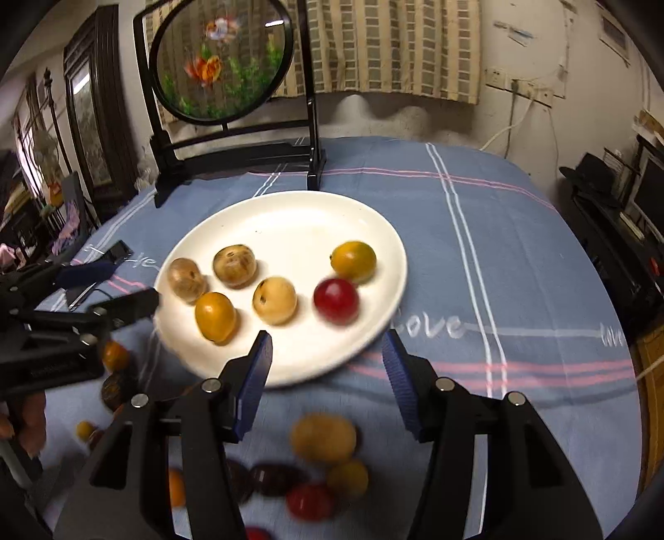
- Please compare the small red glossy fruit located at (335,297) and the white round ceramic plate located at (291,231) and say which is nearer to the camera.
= small red glossy fruit
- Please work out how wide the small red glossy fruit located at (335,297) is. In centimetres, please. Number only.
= 3.5
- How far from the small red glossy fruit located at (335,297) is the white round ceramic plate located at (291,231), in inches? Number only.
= 5.6
